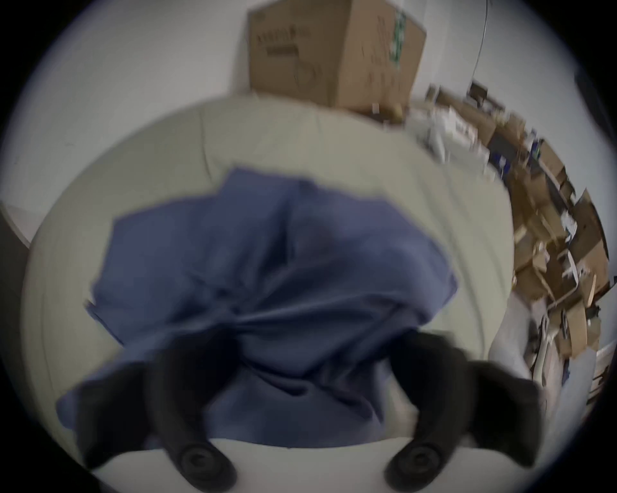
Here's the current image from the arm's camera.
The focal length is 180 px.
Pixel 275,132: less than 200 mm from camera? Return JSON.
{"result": false}
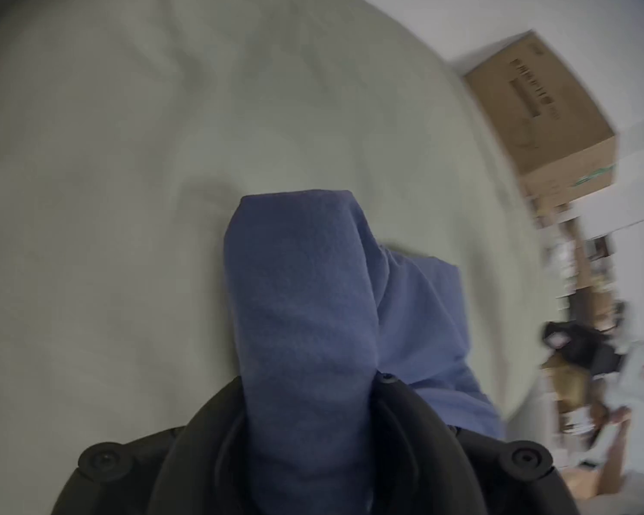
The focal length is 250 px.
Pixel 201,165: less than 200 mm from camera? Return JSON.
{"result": true}
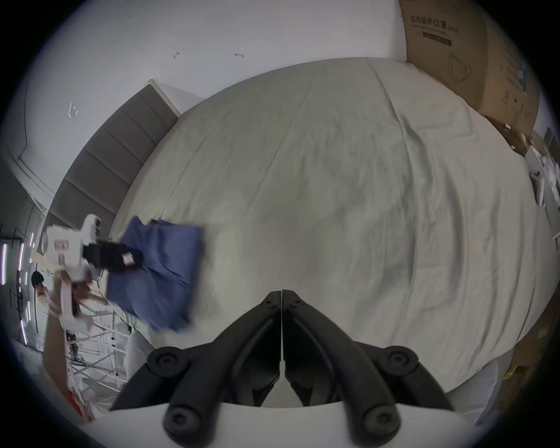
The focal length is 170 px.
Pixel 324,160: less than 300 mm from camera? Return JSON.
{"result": true}
